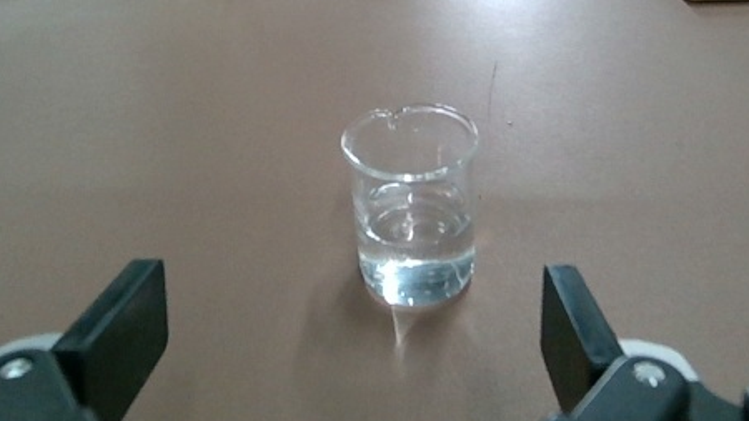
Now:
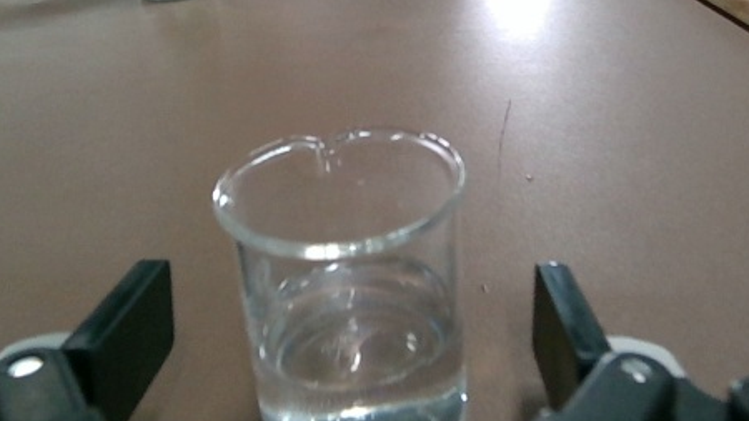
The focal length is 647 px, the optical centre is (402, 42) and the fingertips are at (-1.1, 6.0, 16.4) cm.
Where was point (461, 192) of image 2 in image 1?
[476, 148]
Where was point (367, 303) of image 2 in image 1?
[416, 206]
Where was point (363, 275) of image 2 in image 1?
[410, 189]
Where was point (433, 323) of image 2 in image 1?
[456, 216]
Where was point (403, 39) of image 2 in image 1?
[408, 3]
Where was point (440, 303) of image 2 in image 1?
[460, 205]
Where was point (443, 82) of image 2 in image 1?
[443, 45]
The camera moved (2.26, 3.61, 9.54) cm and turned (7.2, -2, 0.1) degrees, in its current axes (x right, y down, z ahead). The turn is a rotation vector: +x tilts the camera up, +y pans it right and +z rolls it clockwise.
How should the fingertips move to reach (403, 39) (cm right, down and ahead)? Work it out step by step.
Match in image 1: (408, 3)
Lens distortion: small
With the camera's turn undone = (408, 3) rotated by (-7.2, 2, -0.1) degrees = (431, 84)
Shift in y = 84 − 39 = 45 px
Pixels from centre = 84 − 42 = 42 px
Depth = (focal length × move down − pixels from centre × move ahead) ÷ shift = (647 × 3.61 − 42 × 9.54) ÷ 45 = (2335.67 − 400.68) ÷ 45 = 1934.99 ÷ 45 = 43.0 cm
Right of the camera = (x − centre x) × depth ÷ focal length = (403 − 402) × 43.0 ÷ 647 = 0.1 cm
Down from the camera = (y − centre y) × depth ÷ focal length = (39 − 42) × 43.0 ÷ 647 = -0.2 cm
Offset = (right, down, depth) − fingertips = (0.1, -0.2, 43.0) − (-1.1, 6.0, 16.4) = (1.2, -6.2, 26.6) cm
Between the fingers? no
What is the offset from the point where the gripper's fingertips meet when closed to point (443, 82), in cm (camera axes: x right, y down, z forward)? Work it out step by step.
Match in image 1: (443, 45)
Lens distortion: small
With the camera's turn undone = (443, 45) rotated by (-7.2, 2, -0.1) degrees = (466, 127)
Shift in y = 127 − 82 = 45 px
Pixels from centre = 127 − 42 = 85 px
Depth = (focal length × move down − pixels from centre × move ahead) ÷ shift = (647 × 3.61 − 85 × 9.54) ÷ 45 = (2335.67 − 810.9) ÷ 45 = 1524.77 ÷ 45 = 33.9 cm
Right of the camera = (x − centre x) × depth ÷ focal length = (443 − 402) × 33.9 ÷ 647 = 2.1 cm
Down from the camera = (y − centre y) × depth ÷ focal length = (82 − 42) × 33.9 ÷ 647 = 2.1 cm
Offset = (right, down, depth) − fingertips = (2.1, 2.1, 33.9) − (-1.1, 6.0, 16.4) = (3.2, -3.9, 17.5) cm
Between the fingers? no
